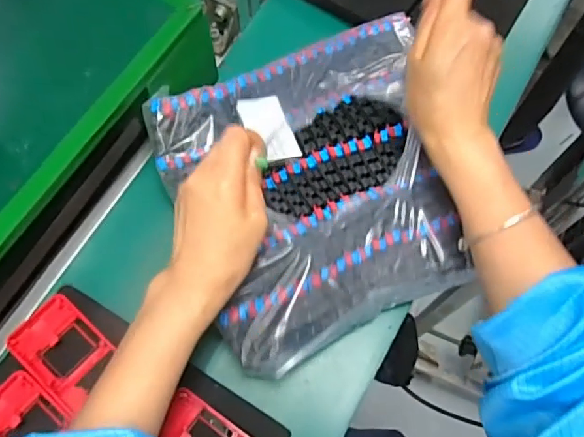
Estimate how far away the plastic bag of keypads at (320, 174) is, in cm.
45.0
